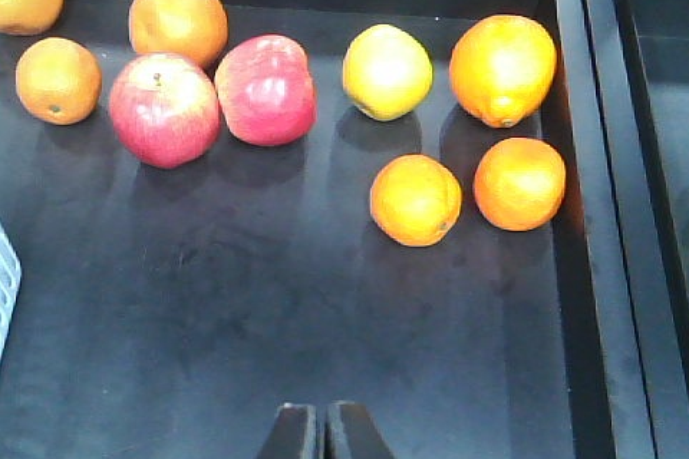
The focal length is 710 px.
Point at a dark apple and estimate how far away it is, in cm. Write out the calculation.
Location: (264, 81)
Edge pixels: (252, 39), (280, 144)
Span in pixels = sqrt((280 - 252)^2 + (144 - 39)^2) = 109 px
Actual span ≈ 9.0 cm
Distance = focal length * actual span / span in pixels = 710 * 9.0 / 109 = 58.6 cm
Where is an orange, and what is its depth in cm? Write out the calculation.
Location: (518, 180)
Edge pixels: (519, 138), (519, 230)
Span in pixels = 230 - 138 = 92 px
Actual span ≈ 7.4 cm
Distance = focal length * actual span / span in pixels = 710 * 7.4 / 92 = 57.1 cm
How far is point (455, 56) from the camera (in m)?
0.649
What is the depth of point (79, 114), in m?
0.652
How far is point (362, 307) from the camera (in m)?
0.572
